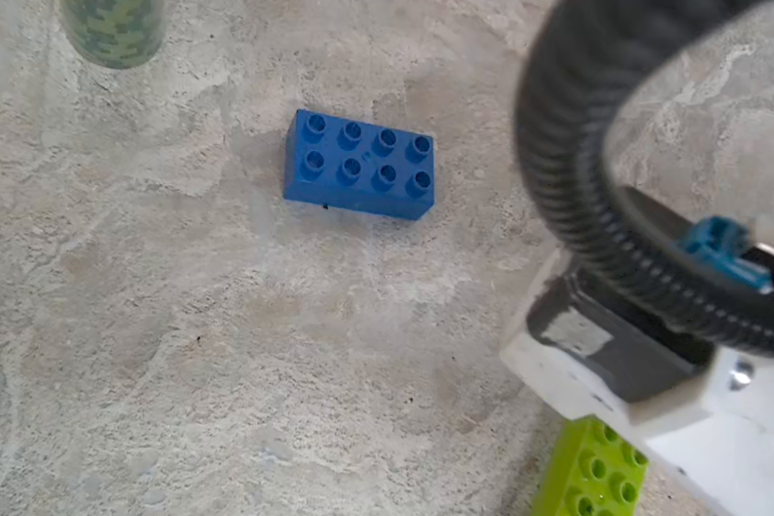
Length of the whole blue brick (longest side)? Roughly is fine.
6 centimeters.
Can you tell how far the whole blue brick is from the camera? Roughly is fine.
25 centimeters.
